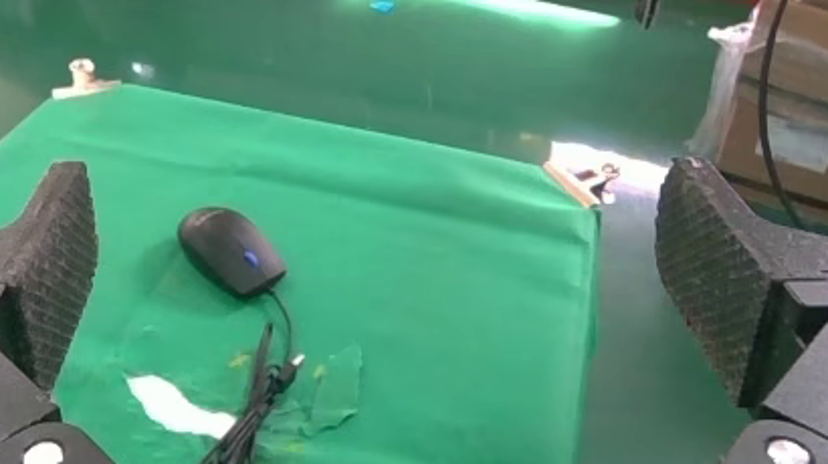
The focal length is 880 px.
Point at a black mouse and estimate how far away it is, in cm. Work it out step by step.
Position in the image: (235, 247)
Edge pixels: (205, 276), (255, 226)
Size in pixels = sqrt((255 - 205)^2 + (276 - 226)^2) = 71 px
Physical size ≈ 5.8 cm
Distance = focal length * physical size / size in pixels = 880 * 5.8 / 71 = 71.9 cm
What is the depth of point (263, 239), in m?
0.720
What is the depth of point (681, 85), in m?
2.484
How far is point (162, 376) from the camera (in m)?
0.624
